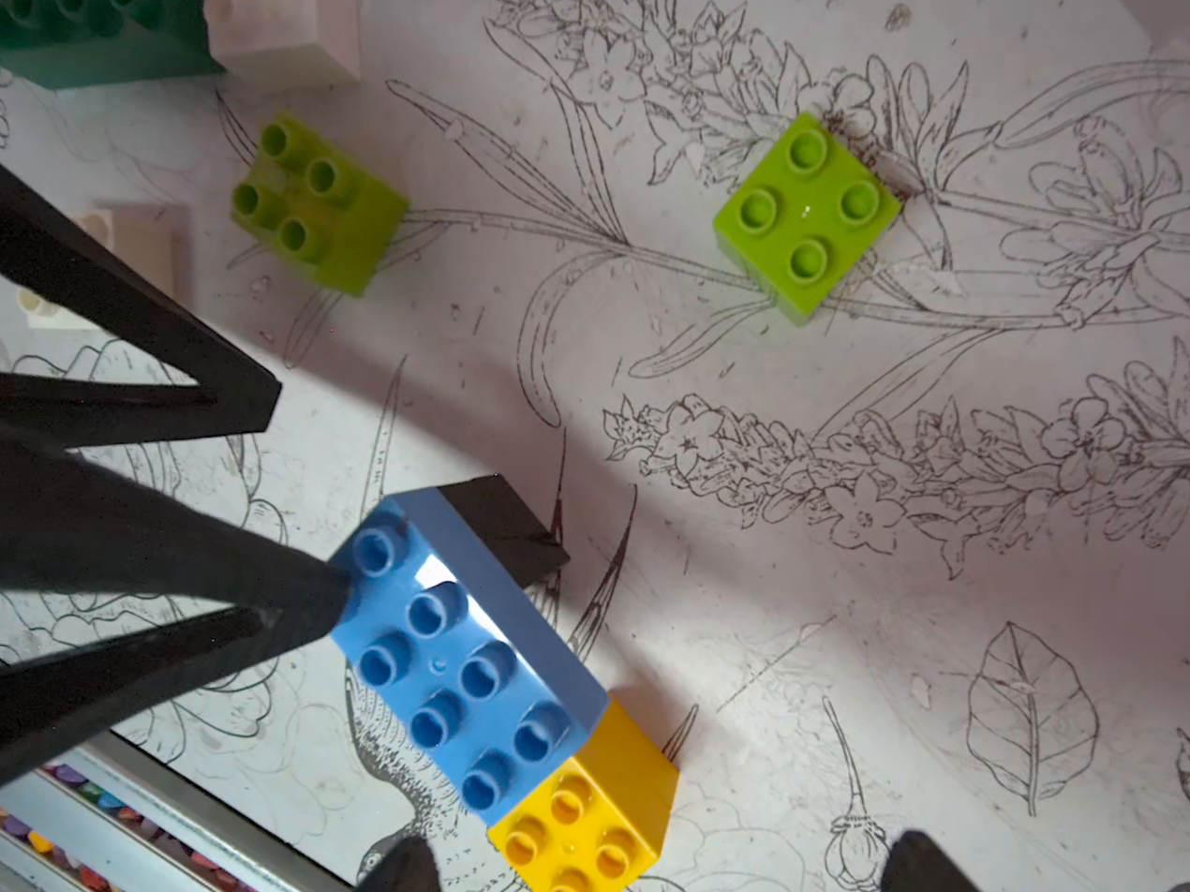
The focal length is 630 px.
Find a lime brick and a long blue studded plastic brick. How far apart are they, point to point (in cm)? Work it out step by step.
Lime brick: pixel (809, 214), depth ≈ 14.8 cm
Long blue studded plastic brick: pixel (446, 639), depth ≈ 13.2 cm
Difference in the image plane ≈ 12.0 cm
Depth difference = 14.8 − 13.2 = 1.6 cm
Straight-line distance = √(difference in the image plane² + depth difference²) = √(12.0² + 1.6²) = 12.1 cm
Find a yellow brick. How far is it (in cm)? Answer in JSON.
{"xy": [577, 839], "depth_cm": 15.4}
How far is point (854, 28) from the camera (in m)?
0.160
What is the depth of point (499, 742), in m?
0.135
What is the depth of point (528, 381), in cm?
18.4
